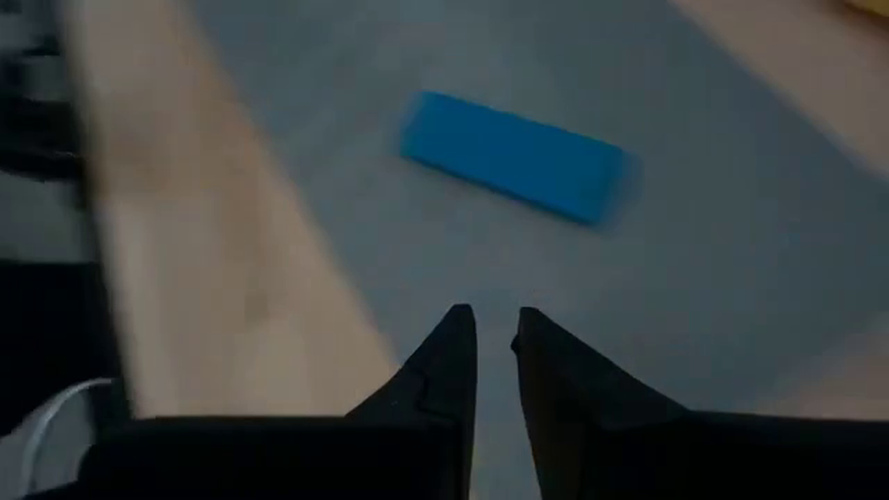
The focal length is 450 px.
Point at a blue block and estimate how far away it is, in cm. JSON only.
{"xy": [542, 164], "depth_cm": 18.0}
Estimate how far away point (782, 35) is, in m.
0.159
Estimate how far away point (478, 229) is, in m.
0.188
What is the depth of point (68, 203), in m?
0.284
